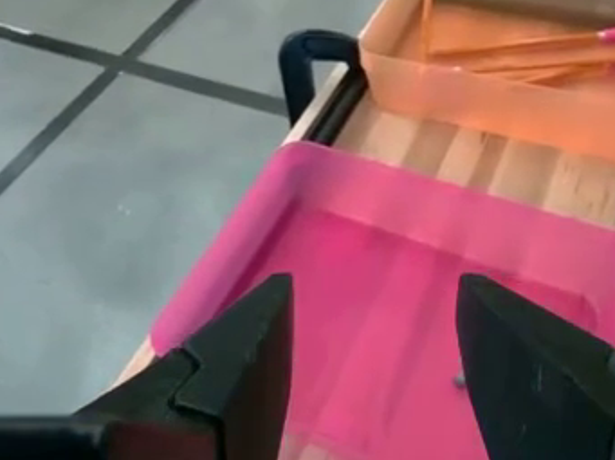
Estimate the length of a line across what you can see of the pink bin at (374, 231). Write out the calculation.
True span ≈ 19.0 cm
Opposite edges: (332, 452), (459, 189)
Apparent span = √((459 - 332)² + (452 - 189)²) = 292 px
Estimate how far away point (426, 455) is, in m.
0.353
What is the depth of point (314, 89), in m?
0.604
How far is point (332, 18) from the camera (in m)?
2.272
